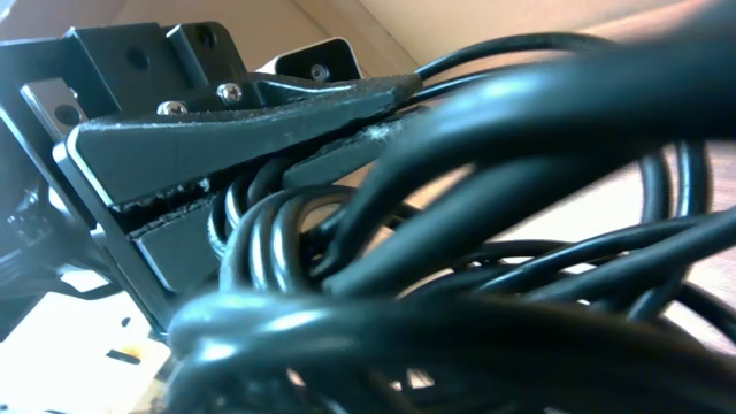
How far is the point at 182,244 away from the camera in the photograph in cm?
9.6

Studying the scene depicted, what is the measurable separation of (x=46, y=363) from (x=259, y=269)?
9.957 ft

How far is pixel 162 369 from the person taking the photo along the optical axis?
218.1 centimetres

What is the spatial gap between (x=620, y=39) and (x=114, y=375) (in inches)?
112.32

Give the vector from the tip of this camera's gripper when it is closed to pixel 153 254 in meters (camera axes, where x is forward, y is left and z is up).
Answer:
(0.002, 0.055, 0.022)

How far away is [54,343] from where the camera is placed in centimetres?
222.8

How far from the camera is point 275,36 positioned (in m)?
0.855

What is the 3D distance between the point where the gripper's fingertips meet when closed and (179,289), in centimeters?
5.2

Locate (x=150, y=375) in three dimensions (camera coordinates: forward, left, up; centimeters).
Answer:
(222.0, 128.7, -101.7)

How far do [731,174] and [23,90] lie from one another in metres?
0.419

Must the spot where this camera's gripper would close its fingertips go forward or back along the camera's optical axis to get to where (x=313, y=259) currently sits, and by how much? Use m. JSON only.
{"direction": "back", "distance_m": 0.029}

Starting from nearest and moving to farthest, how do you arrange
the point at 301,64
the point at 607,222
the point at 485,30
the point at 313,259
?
1. the point at 313,259
2. the point at 301,64
3. the point at 607,222
4. the point at 485,30

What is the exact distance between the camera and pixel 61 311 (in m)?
2.216

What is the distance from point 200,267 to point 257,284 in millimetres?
47

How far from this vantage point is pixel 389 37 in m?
0.918

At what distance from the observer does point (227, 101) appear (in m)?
0.113

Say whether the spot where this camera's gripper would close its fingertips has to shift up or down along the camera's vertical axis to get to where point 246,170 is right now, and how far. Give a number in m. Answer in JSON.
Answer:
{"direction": "up", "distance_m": 0.043}

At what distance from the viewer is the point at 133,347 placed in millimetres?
2169

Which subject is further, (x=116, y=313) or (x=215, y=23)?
(x=116, y=313)

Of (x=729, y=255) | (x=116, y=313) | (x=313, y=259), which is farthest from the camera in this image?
(x=116, y=313)

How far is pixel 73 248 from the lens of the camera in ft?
0.442

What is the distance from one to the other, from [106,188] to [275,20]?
0.879 meters

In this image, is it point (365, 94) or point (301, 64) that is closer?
point (365, 94)

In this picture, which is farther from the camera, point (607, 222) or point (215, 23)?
point (607, 222)

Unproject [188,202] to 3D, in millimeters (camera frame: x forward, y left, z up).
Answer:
(95, 45, 1)

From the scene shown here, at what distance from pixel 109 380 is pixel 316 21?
2513mm

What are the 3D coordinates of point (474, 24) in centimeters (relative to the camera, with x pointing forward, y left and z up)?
(70.2, -20.9, 34.4)
